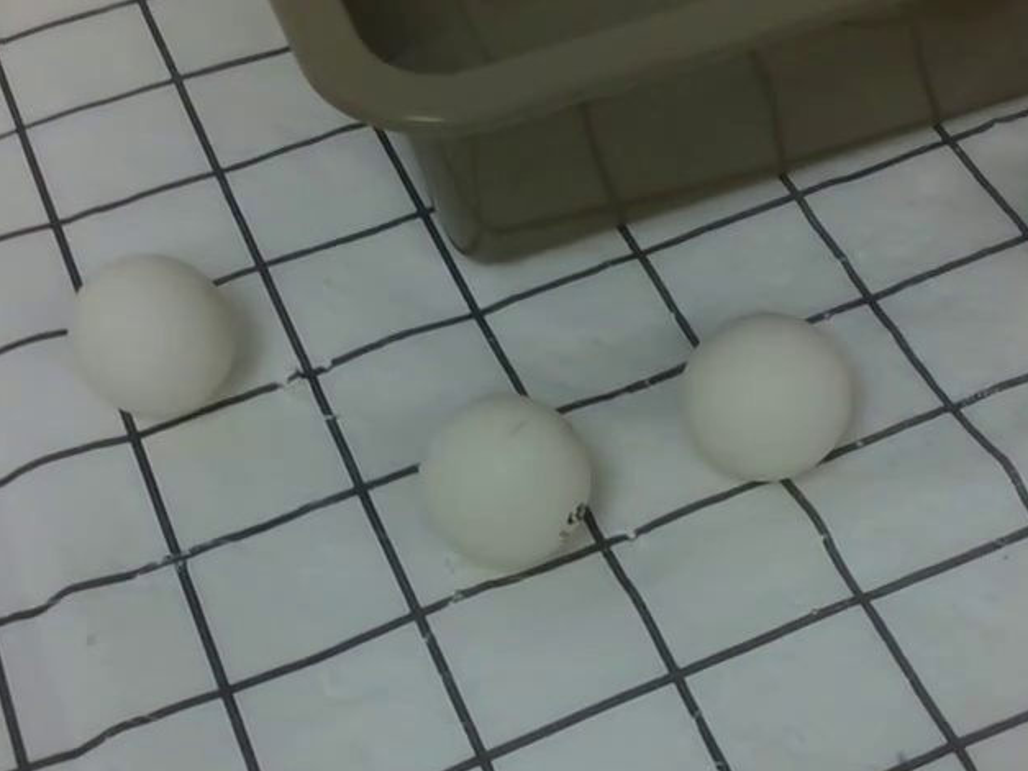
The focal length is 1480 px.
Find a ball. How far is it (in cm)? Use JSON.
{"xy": [766, 373], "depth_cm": 34.3}
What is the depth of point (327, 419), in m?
0.382
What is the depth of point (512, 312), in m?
0.397
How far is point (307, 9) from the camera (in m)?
0.332
